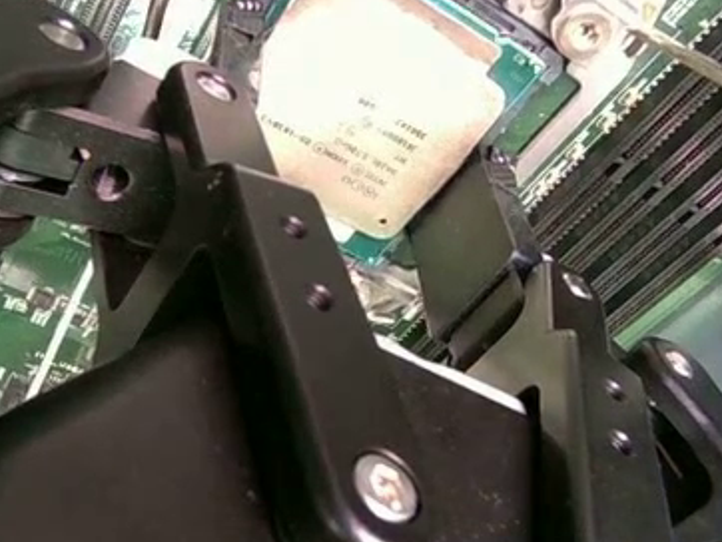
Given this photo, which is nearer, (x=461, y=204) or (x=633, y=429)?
(x=633, y=429)

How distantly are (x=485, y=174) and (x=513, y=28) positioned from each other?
2.5 centimetres

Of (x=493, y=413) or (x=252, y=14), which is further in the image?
(x=252, y=14)

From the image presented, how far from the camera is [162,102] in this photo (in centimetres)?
11.4

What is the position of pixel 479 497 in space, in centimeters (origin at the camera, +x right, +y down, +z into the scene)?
(1.2, 2.4, 8.4)

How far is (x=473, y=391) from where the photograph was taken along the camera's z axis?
0.099 meters

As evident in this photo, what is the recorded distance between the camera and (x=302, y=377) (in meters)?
0.072

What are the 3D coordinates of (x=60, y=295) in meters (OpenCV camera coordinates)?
(-0.069, 0.006, 0.176)

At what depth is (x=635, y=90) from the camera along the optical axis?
0.148m

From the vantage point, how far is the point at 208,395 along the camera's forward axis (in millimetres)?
75

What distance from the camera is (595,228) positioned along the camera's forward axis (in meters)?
0.165

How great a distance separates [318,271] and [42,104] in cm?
4.3

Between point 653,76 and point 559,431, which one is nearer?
point 559,431

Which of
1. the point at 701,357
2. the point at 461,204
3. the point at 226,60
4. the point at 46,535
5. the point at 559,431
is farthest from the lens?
the point at 701,357

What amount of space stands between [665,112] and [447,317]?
2.19 inches

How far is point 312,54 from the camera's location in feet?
0.437

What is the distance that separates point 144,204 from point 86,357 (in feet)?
0.298

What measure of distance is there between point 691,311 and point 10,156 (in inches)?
5.72

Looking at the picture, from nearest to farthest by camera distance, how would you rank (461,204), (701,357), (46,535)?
(46,535)
(461,204)
(701,357)

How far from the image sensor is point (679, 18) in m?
0.139

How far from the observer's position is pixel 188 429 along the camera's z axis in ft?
0.231

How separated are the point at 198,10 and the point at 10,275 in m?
0.078

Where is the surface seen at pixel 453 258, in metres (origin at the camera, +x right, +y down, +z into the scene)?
(0.017, -0.002, 0.148)
